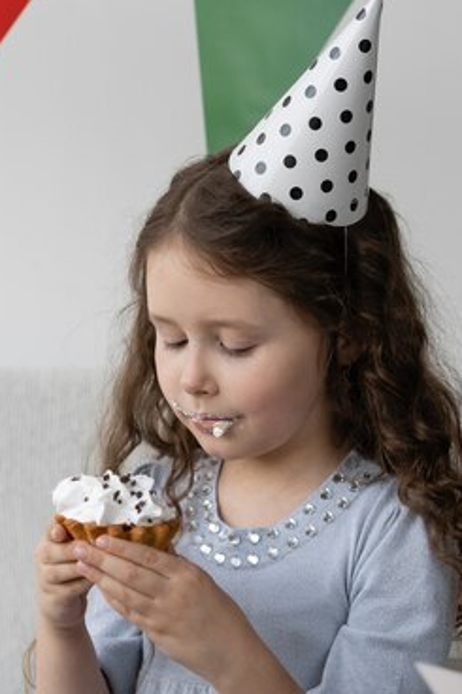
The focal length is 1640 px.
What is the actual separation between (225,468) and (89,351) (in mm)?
576

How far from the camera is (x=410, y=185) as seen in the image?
2176 millimetres

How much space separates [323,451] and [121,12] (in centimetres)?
81

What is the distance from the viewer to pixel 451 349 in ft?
7.07

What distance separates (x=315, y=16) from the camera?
2111 millimetres

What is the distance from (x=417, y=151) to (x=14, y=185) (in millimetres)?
536

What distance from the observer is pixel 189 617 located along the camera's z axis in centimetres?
123

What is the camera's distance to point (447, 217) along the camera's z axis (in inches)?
86.2

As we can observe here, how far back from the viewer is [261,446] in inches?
56.1

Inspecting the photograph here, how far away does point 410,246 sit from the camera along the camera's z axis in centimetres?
216

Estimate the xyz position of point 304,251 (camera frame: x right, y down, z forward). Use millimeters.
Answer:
(65, -84, 1452)

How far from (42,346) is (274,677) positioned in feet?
3.01

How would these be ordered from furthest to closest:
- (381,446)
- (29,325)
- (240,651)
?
(29,325) > (381,446) > (240,651)

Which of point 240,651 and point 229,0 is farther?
point 229,0

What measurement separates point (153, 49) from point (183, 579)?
104 cm

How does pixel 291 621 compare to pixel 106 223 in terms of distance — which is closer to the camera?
pixel 291 621

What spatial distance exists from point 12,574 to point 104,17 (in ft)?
2.39

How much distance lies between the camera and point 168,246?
4.69ft

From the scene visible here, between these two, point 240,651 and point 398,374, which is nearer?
point 240,651

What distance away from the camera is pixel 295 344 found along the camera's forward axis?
56.3 inches

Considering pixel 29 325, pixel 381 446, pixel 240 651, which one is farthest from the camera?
pixel 29 325

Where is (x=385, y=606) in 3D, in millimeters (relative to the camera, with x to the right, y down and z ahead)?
(132, 222, 1403)

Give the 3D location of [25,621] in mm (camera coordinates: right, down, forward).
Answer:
(-229, 306, 1818)
